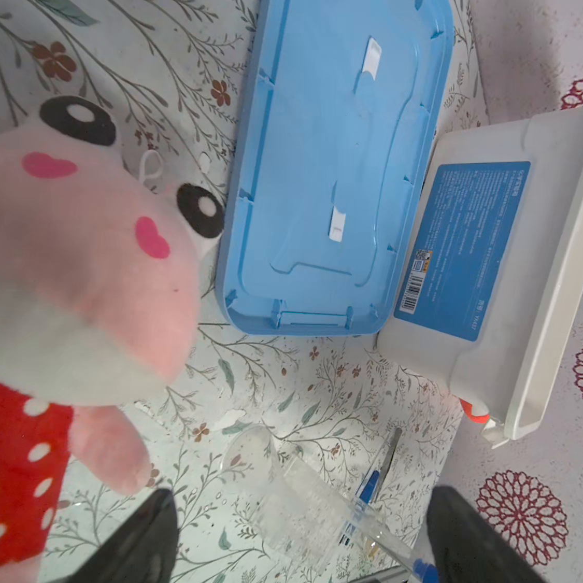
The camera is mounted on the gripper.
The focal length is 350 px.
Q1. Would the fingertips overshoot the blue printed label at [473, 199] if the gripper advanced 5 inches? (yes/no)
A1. No

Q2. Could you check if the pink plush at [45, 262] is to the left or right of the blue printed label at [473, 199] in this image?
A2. Left

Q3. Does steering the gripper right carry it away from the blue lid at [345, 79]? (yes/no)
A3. No

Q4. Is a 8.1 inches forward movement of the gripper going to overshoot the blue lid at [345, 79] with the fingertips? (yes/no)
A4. No

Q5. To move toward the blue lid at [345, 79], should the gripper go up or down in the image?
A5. Up

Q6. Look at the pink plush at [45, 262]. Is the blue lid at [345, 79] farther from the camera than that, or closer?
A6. Farther

